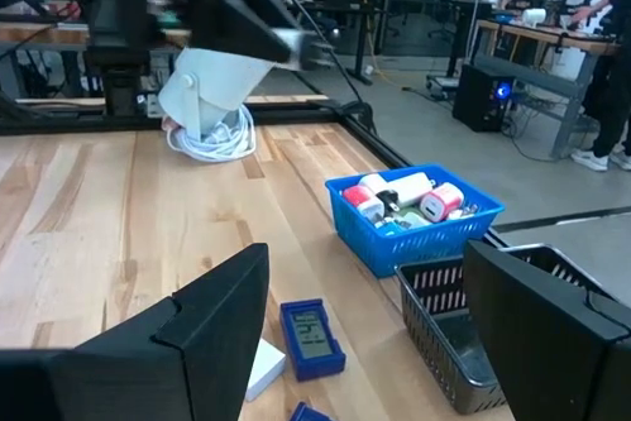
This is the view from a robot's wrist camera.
**Advance the TCP 20 inches along its approach direction: would it remain short of the blue bin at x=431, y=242?
A: No B: Yes**
A

**Sighting down the gripper, is the blue bin within 2 inches of that line?
A: Yes B: No**
B

